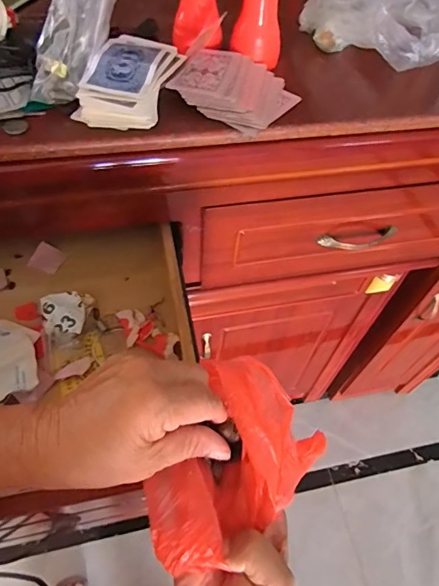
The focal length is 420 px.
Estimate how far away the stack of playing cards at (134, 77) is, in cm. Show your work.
Endpoints: (143, 38), (104, 128)
True size ≈ 9.1 cm
Apparent size = sqrt((143 - 104)^2 + (128 - 38)^2) = 98 px
Depth = focal length * true size / apparent size = 420 * 9.1 / 98 = 39.0 cm
